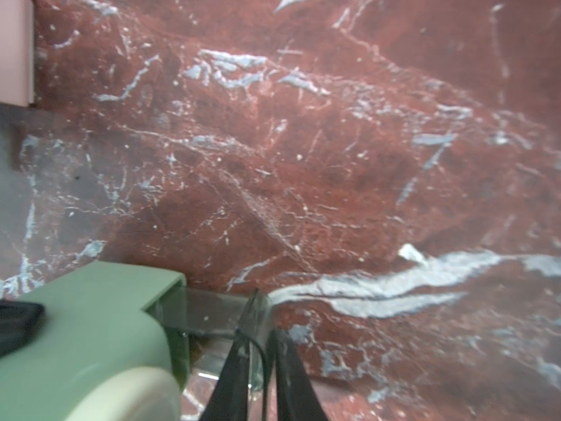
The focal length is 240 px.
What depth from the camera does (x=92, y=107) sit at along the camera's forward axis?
0.107 meters

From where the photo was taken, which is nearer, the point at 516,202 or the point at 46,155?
the point at 516,202

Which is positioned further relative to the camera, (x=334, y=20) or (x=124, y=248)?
(x=124, y=248)

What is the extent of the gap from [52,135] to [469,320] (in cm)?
20.3

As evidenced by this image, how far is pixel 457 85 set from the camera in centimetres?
8.5

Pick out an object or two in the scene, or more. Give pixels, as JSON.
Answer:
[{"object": "clear plastic tray", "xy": [210, 309]}]

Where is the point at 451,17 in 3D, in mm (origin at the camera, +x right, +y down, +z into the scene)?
(56, -59, 82)

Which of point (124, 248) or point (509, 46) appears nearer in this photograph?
point (509, 46)

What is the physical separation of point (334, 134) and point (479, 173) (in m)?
0.050

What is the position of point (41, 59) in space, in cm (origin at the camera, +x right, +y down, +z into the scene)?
(-12.0, -7.1, 10.8)

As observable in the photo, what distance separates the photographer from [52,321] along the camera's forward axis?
0.068 metres

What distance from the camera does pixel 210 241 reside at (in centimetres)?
10.7

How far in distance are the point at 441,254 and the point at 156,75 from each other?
13.5 cm

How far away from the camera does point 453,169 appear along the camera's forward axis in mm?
89

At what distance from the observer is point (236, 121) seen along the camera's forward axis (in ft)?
0.320

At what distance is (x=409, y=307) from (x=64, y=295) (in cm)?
13.1

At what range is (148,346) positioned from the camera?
0.068 m

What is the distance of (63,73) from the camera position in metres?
0.107
